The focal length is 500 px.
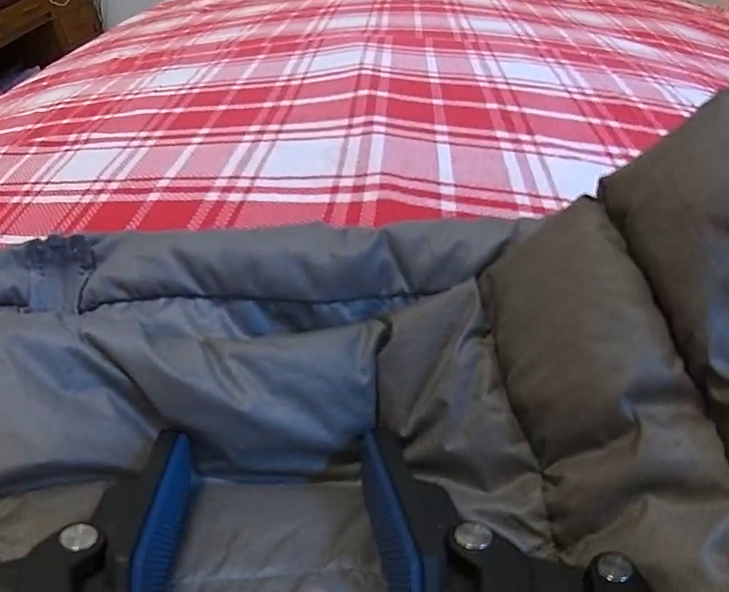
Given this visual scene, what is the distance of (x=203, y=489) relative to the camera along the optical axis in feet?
0.347

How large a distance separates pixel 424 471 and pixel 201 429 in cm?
5.2

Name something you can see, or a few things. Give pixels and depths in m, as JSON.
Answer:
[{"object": "jacket", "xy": [647, 374], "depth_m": 0.093}]

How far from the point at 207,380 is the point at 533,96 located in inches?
12.45

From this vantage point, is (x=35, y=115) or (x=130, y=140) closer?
(x=130, y=140)

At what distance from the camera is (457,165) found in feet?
0.843

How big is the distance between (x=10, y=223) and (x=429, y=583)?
1.018 feet

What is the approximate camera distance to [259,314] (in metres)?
0.124

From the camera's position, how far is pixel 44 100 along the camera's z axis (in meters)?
0.440

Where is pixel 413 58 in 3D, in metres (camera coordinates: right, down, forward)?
(0.049, -0.202, 0.392)

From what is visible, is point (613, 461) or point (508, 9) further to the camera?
point (508, 9)

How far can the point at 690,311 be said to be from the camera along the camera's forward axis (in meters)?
0.094

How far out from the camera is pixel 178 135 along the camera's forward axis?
0.314 metres

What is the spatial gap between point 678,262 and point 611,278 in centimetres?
1.8

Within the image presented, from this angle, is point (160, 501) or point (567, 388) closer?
point (160, 501)

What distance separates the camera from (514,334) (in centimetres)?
11.7

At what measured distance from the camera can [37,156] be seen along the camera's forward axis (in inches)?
12.62

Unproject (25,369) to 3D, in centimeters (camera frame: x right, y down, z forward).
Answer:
(-8.2, 1.8, 9.9)
